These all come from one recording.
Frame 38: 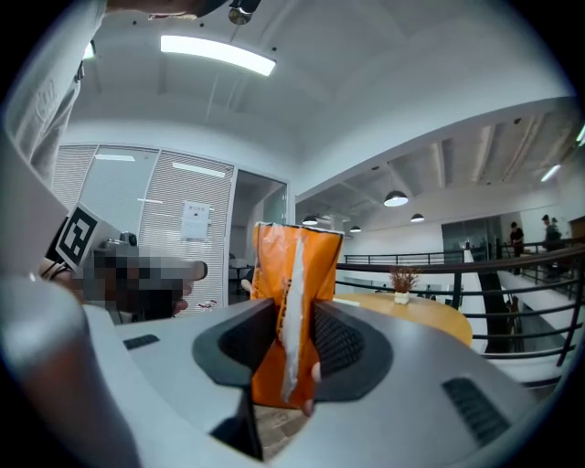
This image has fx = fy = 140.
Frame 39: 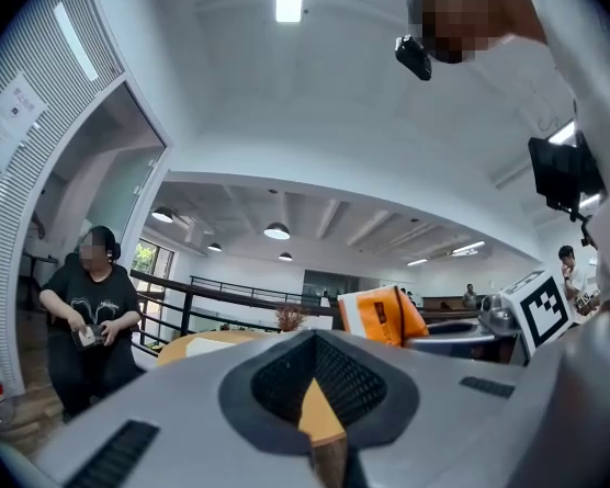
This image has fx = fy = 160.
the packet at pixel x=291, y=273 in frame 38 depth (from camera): 0.10 meters
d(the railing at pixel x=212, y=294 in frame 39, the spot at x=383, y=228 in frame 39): 4.42 meters
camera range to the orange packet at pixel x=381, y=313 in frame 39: 0.16 meters
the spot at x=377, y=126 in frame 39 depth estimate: 1.61 meters
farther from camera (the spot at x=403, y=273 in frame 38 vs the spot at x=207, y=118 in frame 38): the spot at x=207, y=118 in frame 38
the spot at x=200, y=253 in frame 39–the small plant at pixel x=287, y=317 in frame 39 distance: 5.12 meters
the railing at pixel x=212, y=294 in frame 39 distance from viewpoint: 1.13 meters
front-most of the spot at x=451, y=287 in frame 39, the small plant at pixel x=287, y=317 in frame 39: the small plant at pixel x=287, y=317 in frame 39
